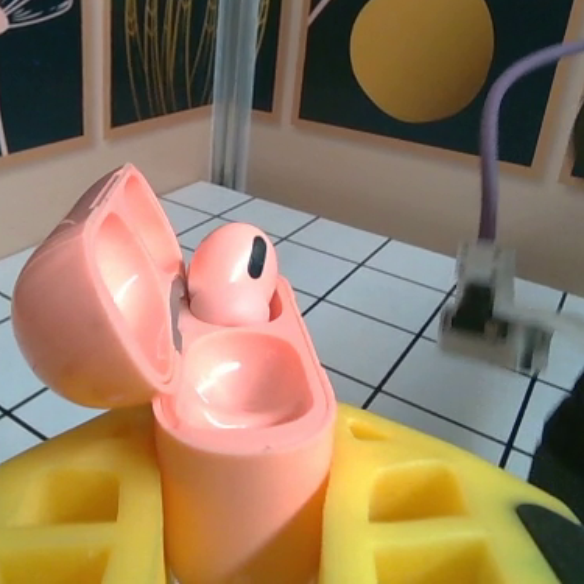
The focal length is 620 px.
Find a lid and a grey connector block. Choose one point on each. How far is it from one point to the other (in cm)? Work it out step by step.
Lid: at (98, 292), depth ~ 6.3 cm
Grey connector block: at (483, 327), depth ~ 26.4 cm
Gap across the image ~ 13.1 cm
Depth gap = 26.4 - 6.3 = 20.1 cm
Straight-line distance = sqrt(gap across the image**2 + depth gap**2) = sqrt(13.1**2 + 20.1**2) = 24.0 cm
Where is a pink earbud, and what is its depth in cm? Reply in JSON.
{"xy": [234, 265], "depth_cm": 9.5}
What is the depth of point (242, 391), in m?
0.075
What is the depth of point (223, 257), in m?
0.097
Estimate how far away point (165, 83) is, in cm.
80.1
